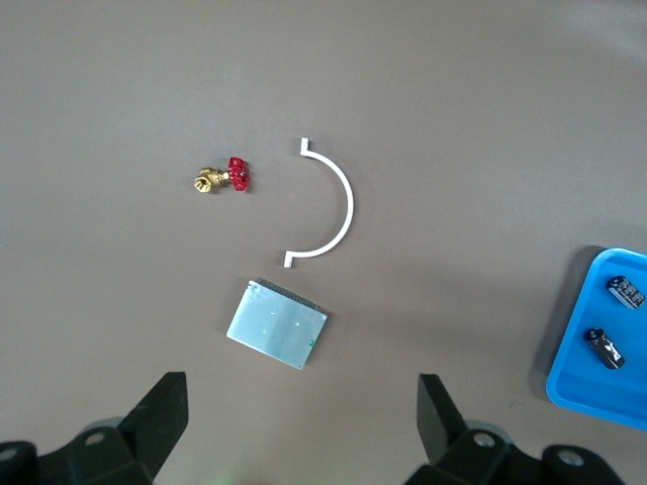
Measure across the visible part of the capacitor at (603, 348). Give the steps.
Actual size ≈ 7.0 cm
Edges: (589, 329), (618, 368)
Apparent size = √((618 − 589)² + (368 − 329)²) = 49 px
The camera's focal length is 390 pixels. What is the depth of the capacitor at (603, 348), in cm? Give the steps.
Depth = focal length × actual size ÷ apparent size = 390 × 7.0 ÷ 49 = 55.7 cm
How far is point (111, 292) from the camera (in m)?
0.640
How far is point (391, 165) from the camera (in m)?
0.601
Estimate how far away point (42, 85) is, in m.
0.601
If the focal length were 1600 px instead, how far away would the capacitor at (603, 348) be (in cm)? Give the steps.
Depth = focal length × actual size ÷ apparent size = 1600 × 7.0 ÷ 49 = 228.6 cm
